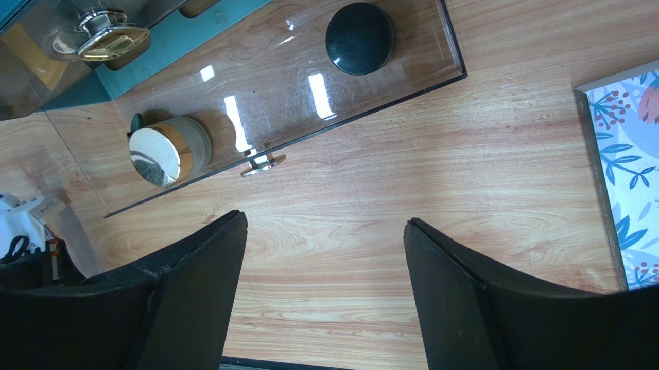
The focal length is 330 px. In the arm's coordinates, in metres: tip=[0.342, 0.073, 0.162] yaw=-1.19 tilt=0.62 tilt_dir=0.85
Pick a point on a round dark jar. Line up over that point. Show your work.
Round dark jar: pixel (359, 38)
Going straight down, the gripper lands at: (378, 149)
Error right in the picture ≈ -0.009 m
Error up in the picture ≈ 0.084 m
Picture right, in the arm's axes = (cos(yaw), sin(yaw)) = (cos(-1.19), sin(-1.19)) = (0.372, -0.928)
Picture up, in the arm's axes = (-sin(yaw), cos(yaw)) = (0.928, 0.372)
Move = error right · picture right + error up · picture up = -0.009 · (0.372, -0.928) + 0.084 · (0.928, 0.372) = (0.075, 0.040) m
Target = tip + move = (0.342, 0.073) + (0.075, 0.040) = (0.417, 0.113) m
Length of the move = √(0.075² + 0.040²) = 0.085 m
Lined up before moving (within 0.02 m)? 0.085 ≥ 0.02, so no
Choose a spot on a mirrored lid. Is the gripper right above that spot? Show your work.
Mirrored lid: pixel (166, 150)
Going straight down, the gripper lands at: (378, 149)
Error right in the picture ≈ -0.173 m
Error up in the picture ≈ 0.000 m
Picture right, in the arm's axes = (cos(yaw), sin(yaw)) = (cos(-1.19), sin(-1.19)) = (0.372, -0.928)
Picture up, in the arm's axes = (-sin(yaw), cos(yaw)) = (0.928, 0.372)
Move = error right · picture right + error up · picture up = -0.173 · (0.372, -0.928) + 0.000 · (0.928, 0.372) = (-0.064, 0.161) m
Target = tip + move = (0.342, 0.073) + (-0.064, 0.161) = (0.278, 0.234) m
Length of the move = √((-0.064)² + 0.161²) = 0.173 m
Lined up (within 0.02 m)? 0.173 ≥ 0.02, so no
